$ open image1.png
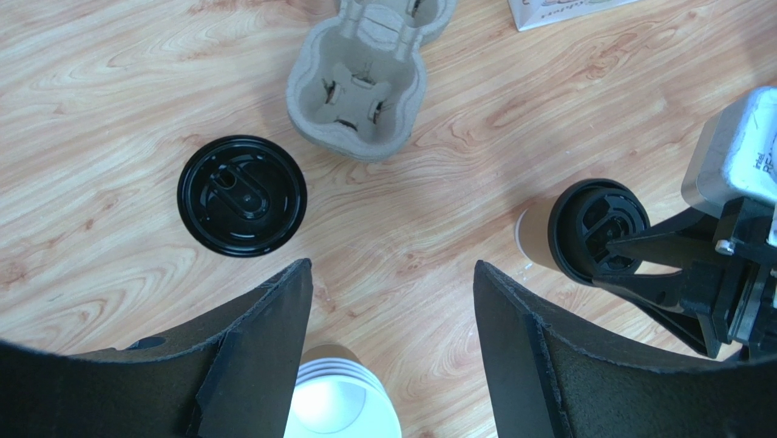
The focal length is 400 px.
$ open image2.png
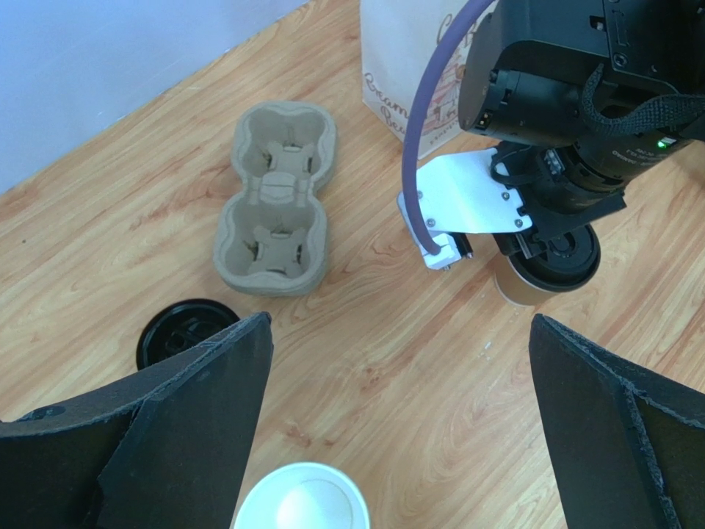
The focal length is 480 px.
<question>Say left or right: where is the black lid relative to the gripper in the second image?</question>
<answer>left</answer>
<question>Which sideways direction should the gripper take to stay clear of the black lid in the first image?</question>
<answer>right</answer>
